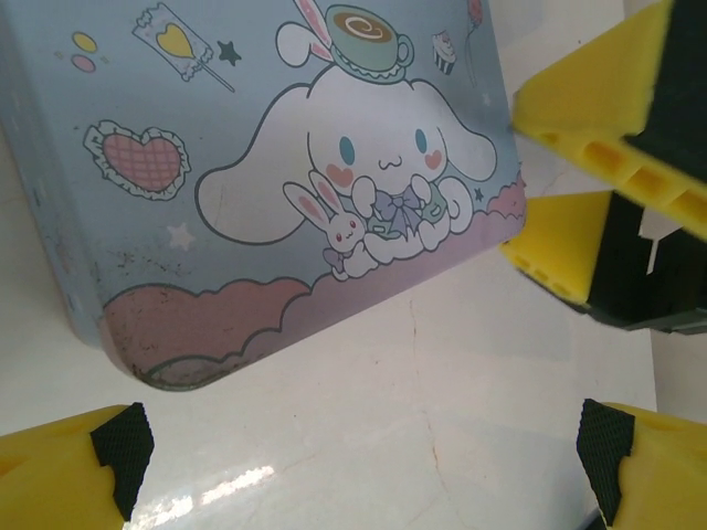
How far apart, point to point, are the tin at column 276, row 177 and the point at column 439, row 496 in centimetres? approx. 22.9 cm
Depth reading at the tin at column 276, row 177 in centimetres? approx. 10.9 cm
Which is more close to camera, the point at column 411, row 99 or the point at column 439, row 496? the point at column 411, row 99
